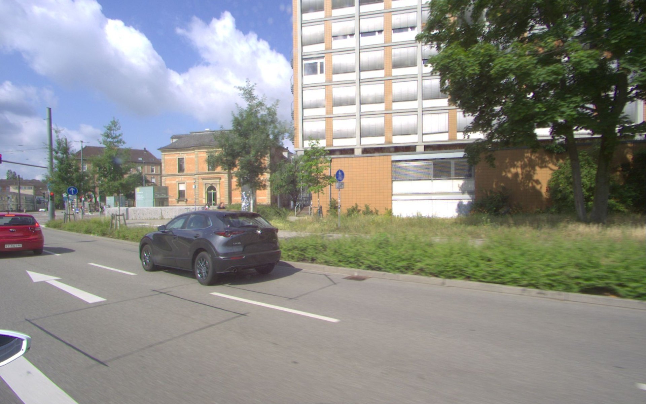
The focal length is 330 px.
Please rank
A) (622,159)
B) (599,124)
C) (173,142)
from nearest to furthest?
(599,124), (622,159), (173,142)

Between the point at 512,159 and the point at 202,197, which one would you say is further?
the point at 202,197

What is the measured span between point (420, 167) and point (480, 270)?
851 inches

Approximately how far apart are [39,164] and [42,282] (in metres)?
32.6

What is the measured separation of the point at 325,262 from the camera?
348 inches

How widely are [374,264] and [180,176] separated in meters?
55.5

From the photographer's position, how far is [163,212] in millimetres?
36546

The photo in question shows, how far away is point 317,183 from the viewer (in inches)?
844

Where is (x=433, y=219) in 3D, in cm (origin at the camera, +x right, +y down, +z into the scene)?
(557, 56, 1675)

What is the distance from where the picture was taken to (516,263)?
20.6ft

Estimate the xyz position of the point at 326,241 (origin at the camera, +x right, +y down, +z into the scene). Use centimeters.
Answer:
(8, 94, 964)

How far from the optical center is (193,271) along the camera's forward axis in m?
8.13

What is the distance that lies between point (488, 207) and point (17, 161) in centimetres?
3958

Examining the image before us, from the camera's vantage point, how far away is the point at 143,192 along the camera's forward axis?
157 ft

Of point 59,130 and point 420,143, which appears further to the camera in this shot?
point 420,143

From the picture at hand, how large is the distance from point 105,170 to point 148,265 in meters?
13.2

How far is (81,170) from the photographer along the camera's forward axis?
85.9ft

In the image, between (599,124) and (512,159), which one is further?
(512,159)

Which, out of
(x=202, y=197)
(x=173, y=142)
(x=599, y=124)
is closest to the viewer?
(x=599, y=124)

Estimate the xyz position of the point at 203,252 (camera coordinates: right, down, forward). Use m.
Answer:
(-2.57, 0.91, 7.08)

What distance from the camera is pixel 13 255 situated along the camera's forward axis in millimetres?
11033

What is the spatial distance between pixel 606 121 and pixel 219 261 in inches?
501

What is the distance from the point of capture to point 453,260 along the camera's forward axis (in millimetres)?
6706
